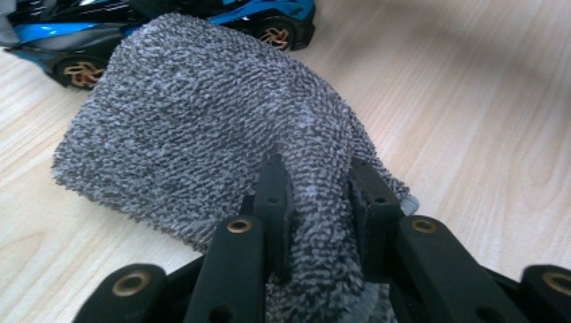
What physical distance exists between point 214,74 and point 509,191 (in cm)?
14.5

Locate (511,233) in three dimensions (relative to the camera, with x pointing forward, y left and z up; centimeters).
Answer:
(13.2, -10.3, -3.3)

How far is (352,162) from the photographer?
9.7cm

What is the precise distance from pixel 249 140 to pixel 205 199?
0.078ft

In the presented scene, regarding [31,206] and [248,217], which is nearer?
[248,217]

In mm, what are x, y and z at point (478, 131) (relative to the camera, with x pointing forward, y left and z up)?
(152, -101, 16)

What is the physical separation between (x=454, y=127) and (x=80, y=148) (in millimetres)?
165

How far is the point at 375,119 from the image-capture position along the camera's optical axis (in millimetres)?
151

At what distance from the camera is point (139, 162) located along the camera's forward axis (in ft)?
0.298

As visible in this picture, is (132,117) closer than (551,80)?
Yes

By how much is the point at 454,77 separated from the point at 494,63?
0.030 meters

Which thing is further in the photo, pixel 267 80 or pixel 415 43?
pixel 415 43

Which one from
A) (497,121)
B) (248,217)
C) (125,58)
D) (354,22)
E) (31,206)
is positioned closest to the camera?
(248,217)

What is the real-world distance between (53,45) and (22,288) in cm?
9.9

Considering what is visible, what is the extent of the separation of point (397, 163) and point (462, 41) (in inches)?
3.85

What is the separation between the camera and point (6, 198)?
124 mm

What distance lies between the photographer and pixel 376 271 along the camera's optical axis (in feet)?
0.257

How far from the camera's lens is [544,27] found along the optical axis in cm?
18.5

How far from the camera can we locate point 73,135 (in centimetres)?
9.1

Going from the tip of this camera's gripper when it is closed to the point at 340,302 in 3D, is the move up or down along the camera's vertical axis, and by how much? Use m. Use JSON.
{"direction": "down", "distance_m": 0.028}

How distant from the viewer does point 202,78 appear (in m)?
0.096

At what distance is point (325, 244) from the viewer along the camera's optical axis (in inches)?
3.04

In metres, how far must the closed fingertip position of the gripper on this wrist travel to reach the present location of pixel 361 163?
0.023

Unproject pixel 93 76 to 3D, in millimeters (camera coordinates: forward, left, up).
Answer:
(137, 91, 41)

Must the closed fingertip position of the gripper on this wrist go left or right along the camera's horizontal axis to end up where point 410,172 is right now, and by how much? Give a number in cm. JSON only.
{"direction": "right", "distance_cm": 5.0}

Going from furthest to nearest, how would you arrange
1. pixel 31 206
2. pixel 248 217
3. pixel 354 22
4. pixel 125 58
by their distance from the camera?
pixel 354 22, pixel 31 206, pixel 125 58, pixel 248 217

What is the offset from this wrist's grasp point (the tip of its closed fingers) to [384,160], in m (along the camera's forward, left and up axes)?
(0.029, -0.038, 0.008)
